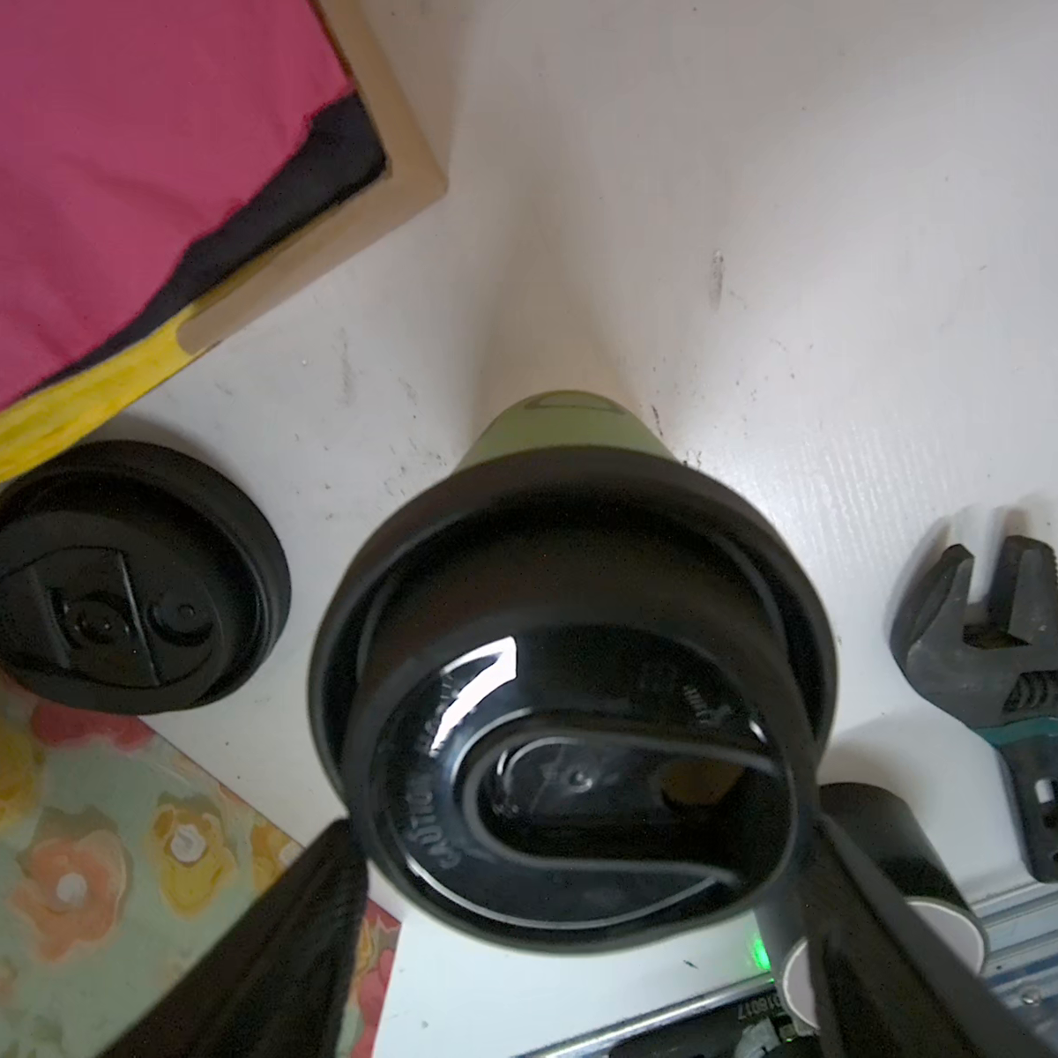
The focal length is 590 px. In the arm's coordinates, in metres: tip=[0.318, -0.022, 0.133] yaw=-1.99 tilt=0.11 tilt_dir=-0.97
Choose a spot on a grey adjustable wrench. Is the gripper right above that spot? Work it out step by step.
Grey adjustable wrench: at (1016, 659)
Where the gripper would land: (574, 852)
Error right in the picture ~ 0.168 m
Error up in the picture ~ -0.046 m (measured in the arm's xy plane; from this camera angle, the point appears above the landing spot)
Picture right, in the arm's axes = (cos(yaw), sin(yaw)) = (cos(-1.99), sin(-1.99)) = (-0.407, -0.913)
Picture up, in the arm's axes = (-sin(yaw), cos(yaw)) = (0.913, -0.407)
Move = error right * picture right + error up * picture up = 0.168 * (-0.407, -0.913) + (-0.046) * (0.913, -0.407) = (-0.110, -0.135) m
New position = tip + move = (0.318, -0.022) + (-0.110, -0.135) = (0.208, -0.157) m
Length of the move = sqrt((-0.110)**2 + (-0.135)**2) = 0.174 m
Lined up (within 0.02 m)? 0.174 >= 0.02, so no
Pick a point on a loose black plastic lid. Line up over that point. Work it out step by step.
Loose black plastic lid: at (125, 579)
Where the gripper would land: (574, 852)
Error right in the picture ~ -0.129 m
Error up in the picture ~ -0.001 m
Picture right, in the arm's axes = (cos(yaw), sin(yaw)) = (cos(-1.99), sin(-1.99)) = (-0.407, -0.913)
Picture up, in the arm's axes = (-sin(yaw), cos(yaw)) = (0.913, -0.407)
Move = error right * picture right + error up * picture up = -0.129 * (-0.407, -0.913) + (-0.001) * (0.913, -0.407) = (0.052, 0.118) m
New position = tip + move = (0.318, -0.022) + (0.052, 0.118) = (0.370, 0.096) m
Length of the move = sqrt(0.052**2 + 0.118**2) = 0.129 m
Lined up before the move (within 0.02 m)? 0.129 >= 0.02, so no
